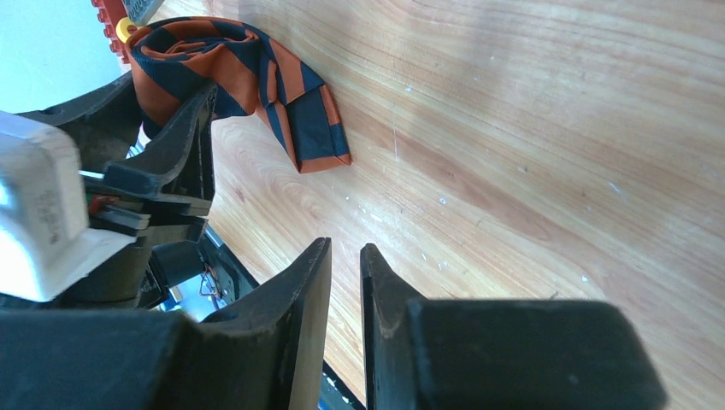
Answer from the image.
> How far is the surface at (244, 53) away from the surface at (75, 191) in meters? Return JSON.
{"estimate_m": 0.146}
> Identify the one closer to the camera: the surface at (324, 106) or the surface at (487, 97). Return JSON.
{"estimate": "surface at (487, 97)"}
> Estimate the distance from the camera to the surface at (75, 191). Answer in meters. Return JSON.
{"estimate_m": 0.114}
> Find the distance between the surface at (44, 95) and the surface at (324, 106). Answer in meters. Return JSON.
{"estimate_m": 0.587}
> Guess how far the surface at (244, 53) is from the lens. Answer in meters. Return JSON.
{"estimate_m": 0.228}
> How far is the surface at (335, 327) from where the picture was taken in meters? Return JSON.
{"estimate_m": 0.324}
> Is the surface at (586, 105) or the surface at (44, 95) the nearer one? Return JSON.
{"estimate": "surface at (586, 105)"}
